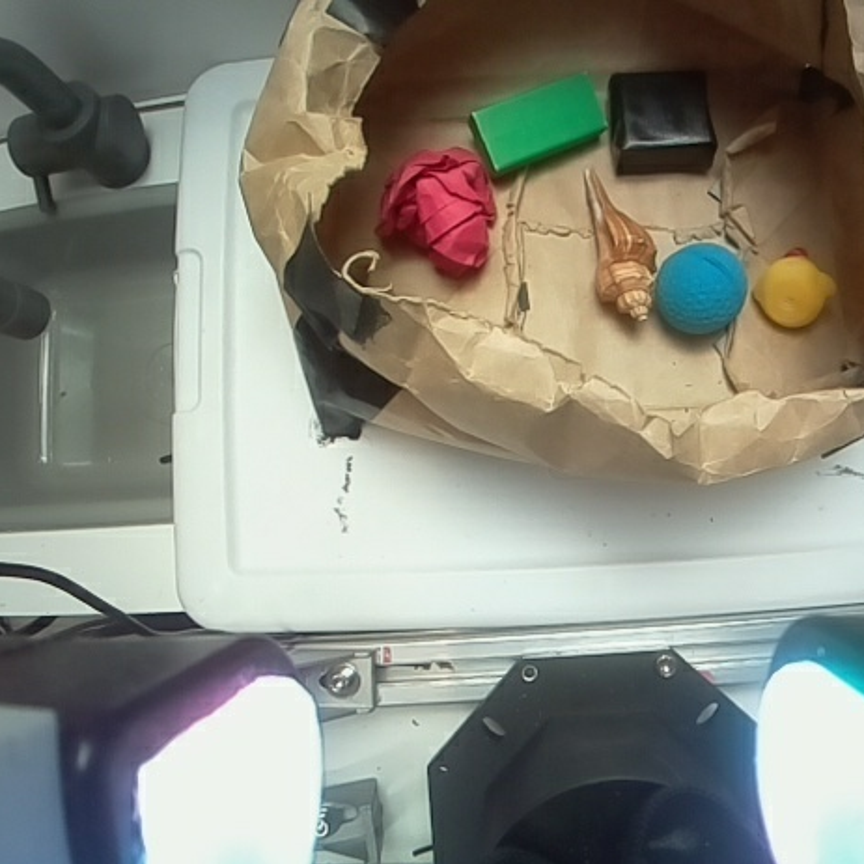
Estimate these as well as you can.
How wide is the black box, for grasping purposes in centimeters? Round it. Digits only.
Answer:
5
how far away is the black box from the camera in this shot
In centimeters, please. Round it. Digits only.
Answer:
28
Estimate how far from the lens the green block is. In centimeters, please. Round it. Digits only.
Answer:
29
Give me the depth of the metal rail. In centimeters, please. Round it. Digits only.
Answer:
28
